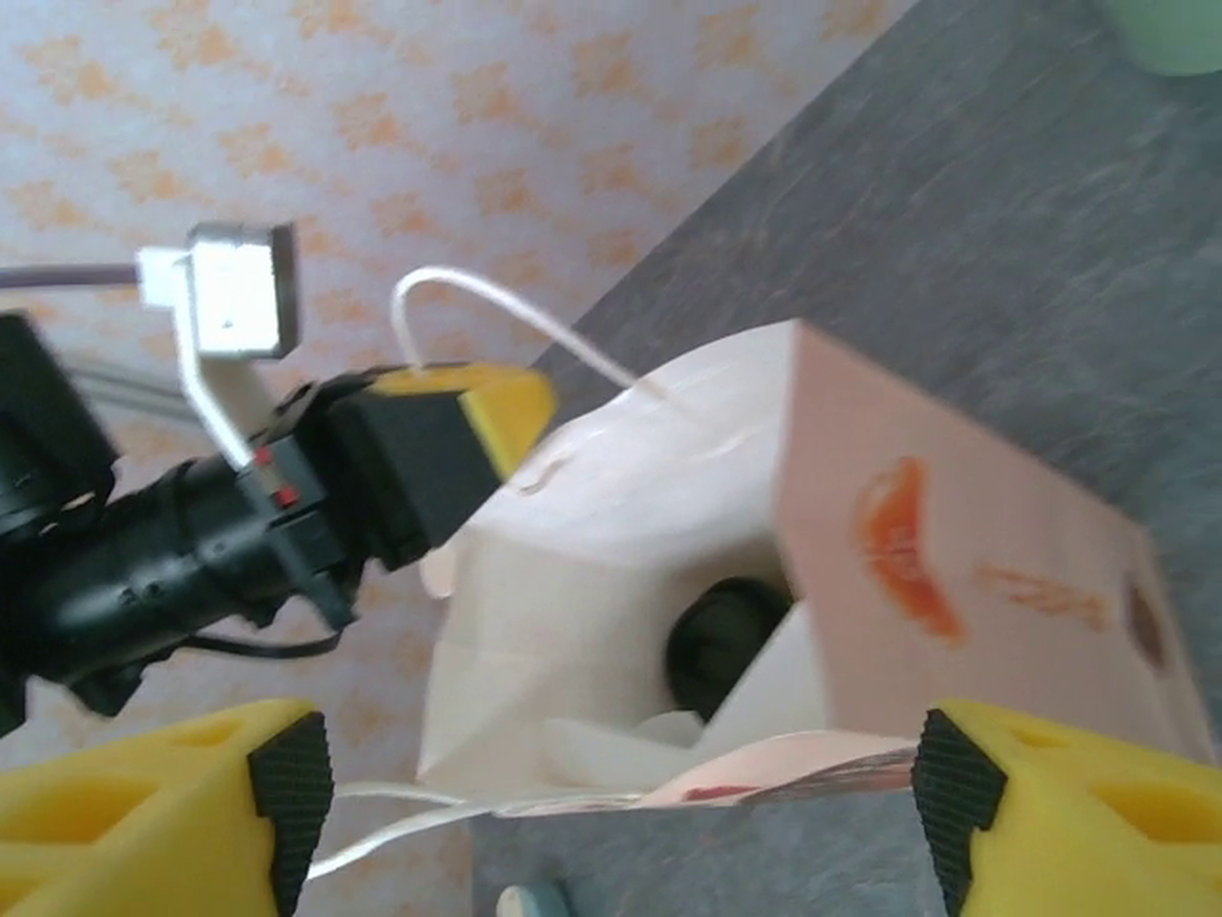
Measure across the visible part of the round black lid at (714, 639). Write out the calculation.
True size ~ 7.8 cm
Edge pixels: (673, 698), (759, 579)
Size in the image = sqrt((759 - 673)**2 + (698 - 579)**2) = 147 px
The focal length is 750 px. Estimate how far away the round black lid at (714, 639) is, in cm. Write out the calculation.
Depth = focal length * true size / size in the image = 750 * 7.8 / 147 = 39.8 cm
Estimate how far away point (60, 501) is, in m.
0.25
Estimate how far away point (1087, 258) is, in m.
0.41
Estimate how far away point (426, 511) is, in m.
0.26
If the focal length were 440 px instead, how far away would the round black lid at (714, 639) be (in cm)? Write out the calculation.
Depth = focal length * true size / size in the image = 440 * 7.8 / 147 = 23.3 cm
